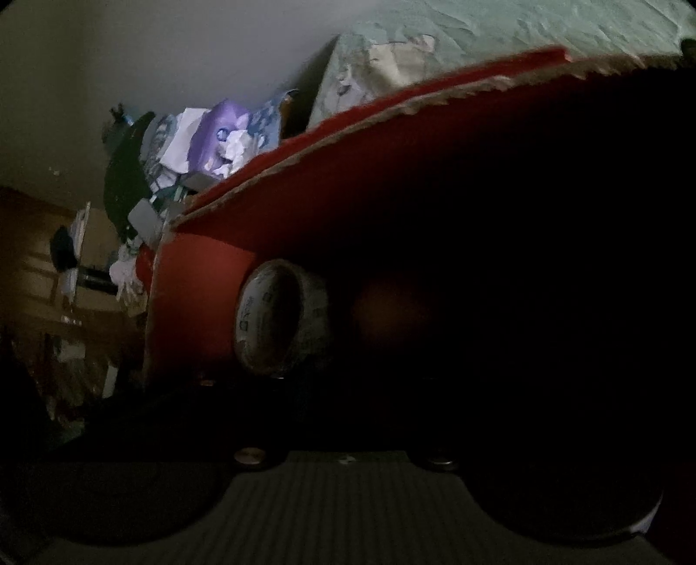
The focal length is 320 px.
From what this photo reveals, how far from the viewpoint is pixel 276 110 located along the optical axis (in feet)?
1.431

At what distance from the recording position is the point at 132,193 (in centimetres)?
48.1

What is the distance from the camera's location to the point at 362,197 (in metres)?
0.140

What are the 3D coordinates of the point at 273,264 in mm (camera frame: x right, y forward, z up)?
(-53, 222, 10)

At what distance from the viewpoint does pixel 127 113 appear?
1.938 ft

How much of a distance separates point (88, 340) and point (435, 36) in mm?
2568

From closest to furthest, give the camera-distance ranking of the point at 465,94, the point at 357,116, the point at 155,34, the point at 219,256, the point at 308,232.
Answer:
the point at 465,94 < the point at 357,116 < the point at 308,232 < the point at 219,256 < the point at 155,34

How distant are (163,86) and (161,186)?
0.834ft

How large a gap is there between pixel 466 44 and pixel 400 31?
0.346 ft

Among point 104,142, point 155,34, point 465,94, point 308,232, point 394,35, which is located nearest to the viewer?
point 465,94

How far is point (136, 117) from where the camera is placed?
61.1 cm

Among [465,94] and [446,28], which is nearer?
[465,94]

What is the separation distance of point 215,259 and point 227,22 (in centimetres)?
43.1

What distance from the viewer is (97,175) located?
0.951 metres

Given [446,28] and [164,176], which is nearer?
[446,28]

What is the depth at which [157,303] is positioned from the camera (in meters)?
0.184

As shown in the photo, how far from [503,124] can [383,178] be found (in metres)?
0.054

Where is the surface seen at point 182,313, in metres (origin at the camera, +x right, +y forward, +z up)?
(-0.113, 0.198, -0.023)

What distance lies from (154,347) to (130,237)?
544mm

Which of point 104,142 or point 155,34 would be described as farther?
point 104,142

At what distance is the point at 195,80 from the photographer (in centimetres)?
50.3

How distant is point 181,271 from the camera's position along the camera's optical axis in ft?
0.653

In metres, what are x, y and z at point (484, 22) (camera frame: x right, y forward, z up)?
(0.130, 0.215, 0.247)
